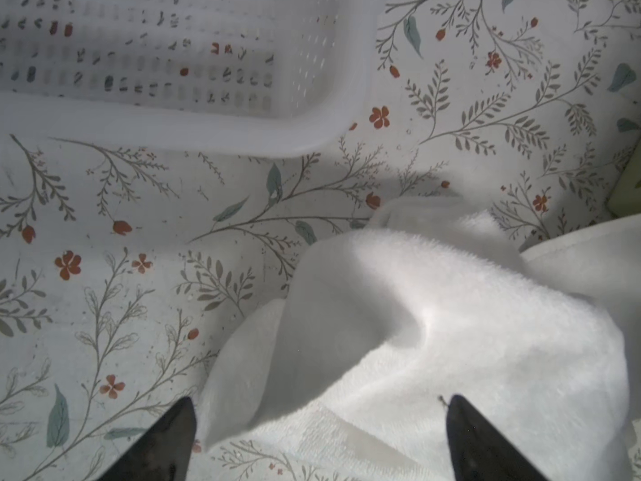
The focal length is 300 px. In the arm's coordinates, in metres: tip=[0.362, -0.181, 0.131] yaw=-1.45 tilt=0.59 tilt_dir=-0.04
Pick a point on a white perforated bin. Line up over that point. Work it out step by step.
White perforated bin: pixel (225, 63)
Where the gripper would land: (298, 341)
Offset right in the image: about -0.053 m
Offset up in the image: about 0.186 m
Image right, in the arm's axes = (cos(yaw), sin(yaw)) = (cos(-1.45), sin(-1.45)) = (0.121, -0.993)
Image up, in the arm's axes = (-sin(yaw), cos(yaw)) = (0.993, 0.121)
Move = offset right * image right + offset up * image up = -0.053 * (0.121, -0.993) + 0.186 * (0.993, 0.121) = (0.178, 0.075) m
New position = tip + move = (0.362, -0.181) + (0.178, 0.075) = (0.540, -0.106) m
Length of the move = sqrt(0.178^2 + 0.075^2) = 0.193 m
Lined up before the move (within 0.02 m)? 0.193 >= 0.02, so no
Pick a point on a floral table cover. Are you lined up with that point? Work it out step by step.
Floral table cover: pixel (82, 262)
Where the gripper would land: (298, 341)
Offset right in the image: about -0.142 m
Offset up in the image: about 0.051 m
Image right, in the arm's axes = (cos(yaw), sin(yaw)) = (cos(-1.45), sin(-1.45)) = (0.121, -0.993)
Image up, in the arm's axes = (-sin(yaw), cos(yaw)) = (0.993, 0.121)
Move = offset right * image right + offset up * image up = -0.142 * (0.121, -0.993) + 0.051 * (0.993, 0.121) = (0.033, 0.147) m
New position = tip + move = (0.362, -0.181) + (0.033, 0.147) = (0.395, -0.034) m
Length of the move = sqrt(0.033^2 + 0.147^2) = 0.151 m
Lined up (within 0.02 m)? 0.151 >= 0.02, so no
